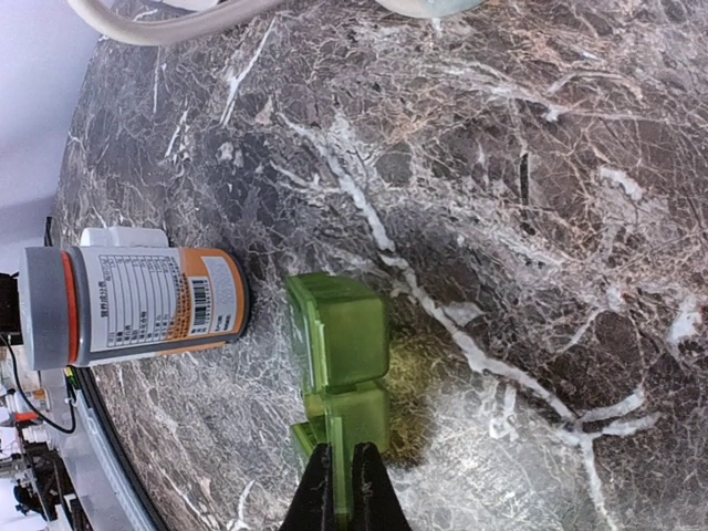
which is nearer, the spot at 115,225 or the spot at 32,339 The spot at 32,339
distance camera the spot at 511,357 0.113 m
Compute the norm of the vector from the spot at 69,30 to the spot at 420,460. 0.714 m
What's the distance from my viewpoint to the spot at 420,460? 0.132 m
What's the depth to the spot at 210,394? 0.215 m
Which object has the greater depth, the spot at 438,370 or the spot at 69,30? The spot at 69,30
